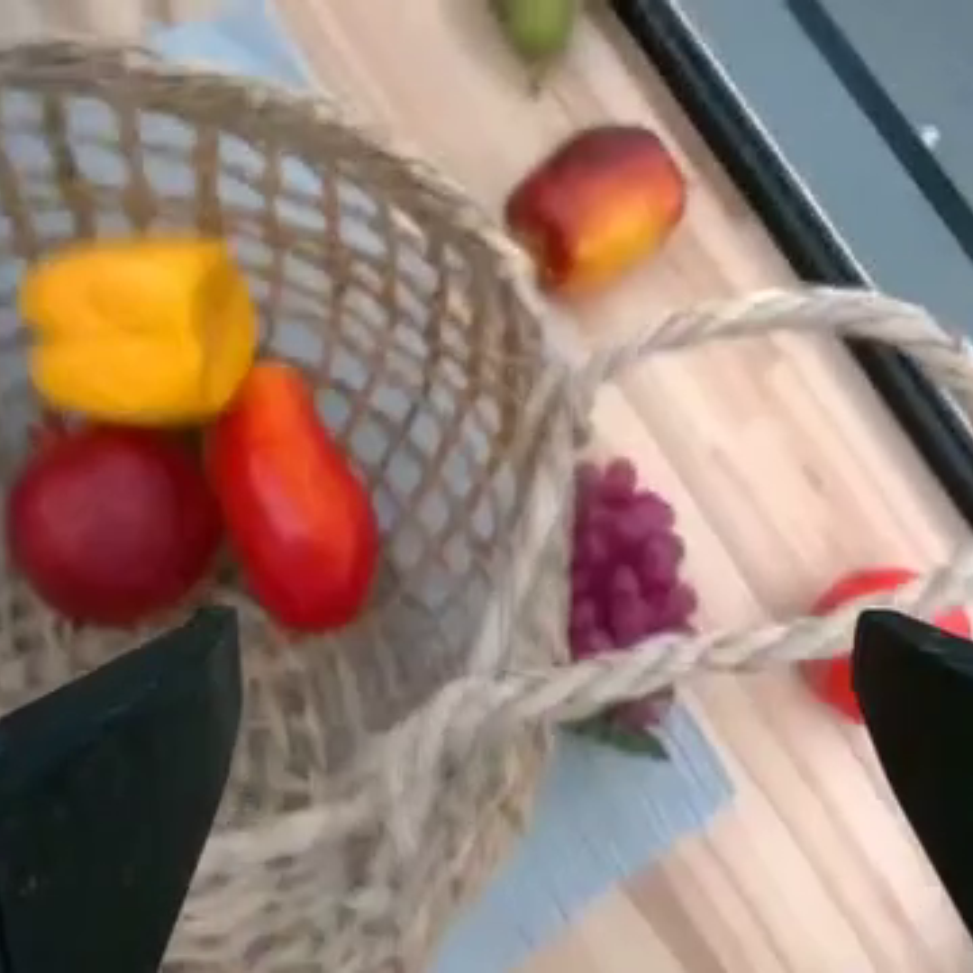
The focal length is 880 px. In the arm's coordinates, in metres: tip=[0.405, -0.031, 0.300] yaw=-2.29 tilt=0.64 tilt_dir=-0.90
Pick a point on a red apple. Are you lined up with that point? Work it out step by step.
Red apple: pixel (109, 520)
Spot straight below the gripper: (417, 705)
Offset right in the image ≈ -0.125 m
Offset up in the image ≈ 0.066 m
Image right, in the arm's axes = (cos(yaw), sin(yaw)) = (cos(-2.29), sin(-2.29)) = (-0.659, -0.752)
Image up, in the arm's axes = (-sin(yaw), cos(yaw)) = (0.752, -0.659)
Move = offset right × image right + offset up × image up = -0.125 × (-0.659, -0.752) + 0.066 × (0.752, -0.659) = (0.132, 0.051) m
Target = tip + move = (0.405, -0.031) + (0.132, 0.051) = (0.537, 0.020) m
Distance to move = √(0.132² + 0.051²) = 0.142 m
Lined up (within 0.02 m)? 0.142 ≥ 0.02, so no
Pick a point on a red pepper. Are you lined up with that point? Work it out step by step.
Red pepper: pixel (293, 501)
Spot straight below the gripper: (417, 705)
Offset right in the image ≈ -0.054 m
Offset up in the image ≈ 0.074 m
Image right, in the arm's axes = (cos(yaw), sin(yaw)) = (cos(-2.29), sin(-2.29)) = (-0.659, -0.752)
Image up, in the arm's axes = (-sin(yaw), cos(yaw)) = (0.752, -0.659)
Move = offset right × image right + offset up × image up = -0.054 × (-0.659, -0.752) + 0.074 × (0.752, -0.659) = (0.091, -0.008) m
Target = tip + move = (0.405, -0.031) + (0.091, -0.008) = (0.496, -0.039) m
Distance to move = √(0.091² + (-0.008)²) = 0.091 m
Lined up (within 0.02 m)? 0.091 ≥ 0.02, so no
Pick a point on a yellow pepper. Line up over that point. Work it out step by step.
Yellow pepper: pixel (136, 325)
Spot straight below the gripper: (417, 705)
Offset right in the image ≈ -0.106 m
Offset up in the image ≈ 0.121 m
Image right, in the arm's axes = (cos(yaw), sin(yaw)) = (cos(-2.29), sin(-2.29)) = (-0.659, -0.752)
Image up, in the arm's axes = (-sin(yaw), cos(yaw)) = (0.752, -0.659)
Move = offset right × image right + offset up × image up = -0.106 × (-0.659, -0.752) + 0.121 × (0.752, -0.659) = (0.161, 0.000) m
Target = tip + move = (0.405, -0.031) + (0.161, 0.000) = (0.566, -0.031) m
Distance to move = √(0.161² + 0.000²) = 0.161 m
Lined up before moving (within 0.02 m)? 0.161 ≥ 0.02, so no
